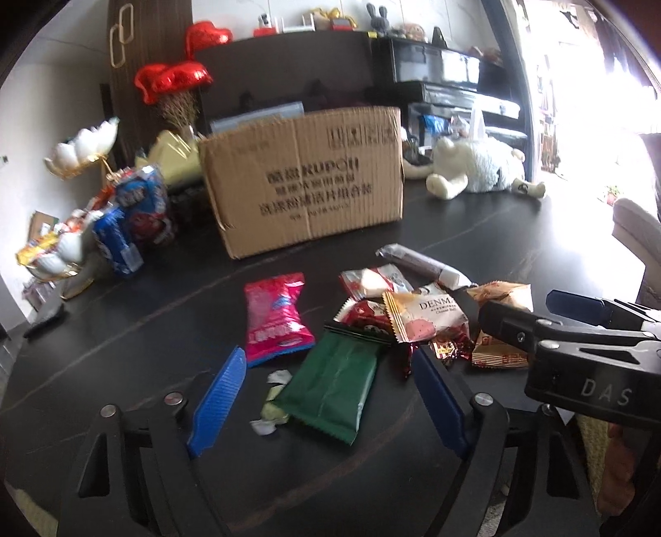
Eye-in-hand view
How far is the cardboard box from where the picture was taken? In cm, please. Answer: 26.0 cm
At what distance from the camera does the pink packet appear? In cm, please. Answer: 19.2 cm
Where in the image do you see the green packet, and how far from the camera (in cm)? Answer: (331, 384), 14.3 cm
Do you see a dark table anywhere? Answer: Yes
